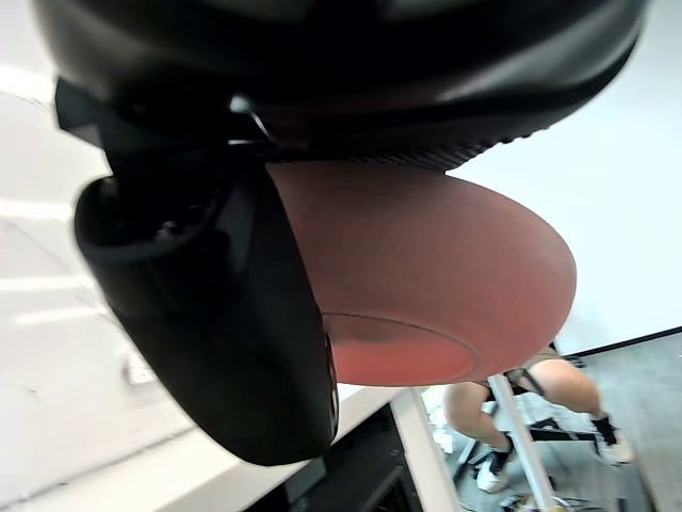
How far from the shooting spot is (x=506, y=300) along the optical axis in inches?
3.60

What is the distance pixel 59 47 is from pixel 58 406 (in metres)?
0.884

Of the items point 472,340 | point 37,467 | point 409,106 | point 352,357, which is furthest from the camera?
point 37,467

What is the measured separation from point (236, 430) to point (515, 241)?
0.086 meters

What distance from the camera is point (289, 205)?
0.082 metres

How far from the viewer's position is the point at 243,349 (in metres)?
0.060

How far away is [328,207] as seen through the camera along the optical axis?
80mm

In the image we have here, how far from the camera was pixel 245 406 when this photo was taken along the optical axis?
0.228 ft

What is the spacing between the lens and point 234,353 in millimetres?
61

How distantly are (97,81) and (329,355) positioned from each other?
0.276 ft

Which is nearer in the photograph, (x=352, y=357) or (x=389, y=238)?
(x=389, y=238)

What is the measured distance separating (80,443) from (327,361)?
2.828ft

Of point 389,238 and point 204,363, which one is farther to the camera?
point 389,238

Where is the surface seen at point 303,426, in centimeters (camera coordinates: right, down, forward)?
(-1.0, 3.9, 7.6)

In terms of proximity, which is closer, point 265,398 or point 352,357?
point 265,398

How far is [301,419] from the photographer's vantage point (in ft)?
0.245

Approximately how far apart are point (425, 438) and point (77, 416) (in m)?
0.733

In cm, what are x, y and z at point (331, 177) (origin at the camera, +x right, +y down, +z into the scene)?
(-0.3, -2.1, 8.0)

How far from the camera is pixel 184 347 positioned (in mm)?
58

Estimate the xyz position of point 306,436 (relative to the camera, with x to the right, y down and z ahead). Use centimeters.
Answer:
(-0.9, 4.3, 7.9)

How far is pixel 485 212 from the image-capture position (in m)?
0.085

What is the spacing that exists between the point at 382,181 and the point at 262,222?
0.116 feet

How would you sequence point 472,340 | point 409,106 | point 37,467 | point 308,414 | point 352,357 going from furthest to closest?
point 37,467 > point 352,357 > point 472,340 > point 308,414 > point 409,106
